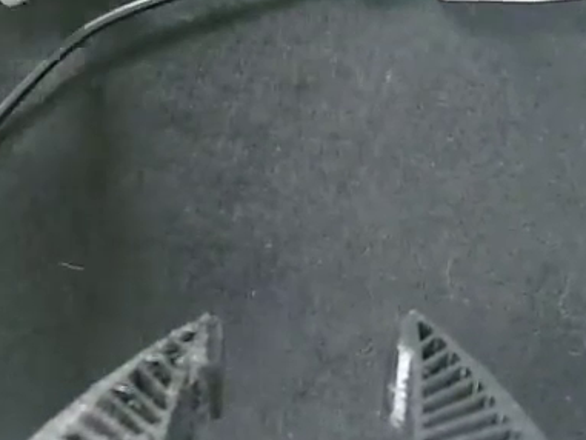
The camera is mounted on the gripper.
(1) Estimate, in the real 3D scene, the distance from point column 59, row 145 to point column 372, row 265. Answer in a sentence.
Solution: My estimate is 0.102 m.
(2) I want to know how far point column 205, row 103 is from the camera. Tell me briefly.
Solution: Around 0.217 m.
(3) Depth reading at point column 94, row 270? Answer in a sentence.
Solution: The depth is 0.205 m.
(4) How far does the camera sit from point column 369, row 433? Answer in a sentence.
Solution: It's about 0.200 m away.
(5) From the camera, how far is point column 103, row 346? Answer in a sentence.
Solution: It's 0.201 m away.
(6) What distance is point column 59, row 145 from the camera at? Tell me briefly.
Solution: Close to 0.212 m.
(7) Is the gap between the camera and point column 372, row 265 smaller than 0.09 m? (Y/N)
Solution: N.
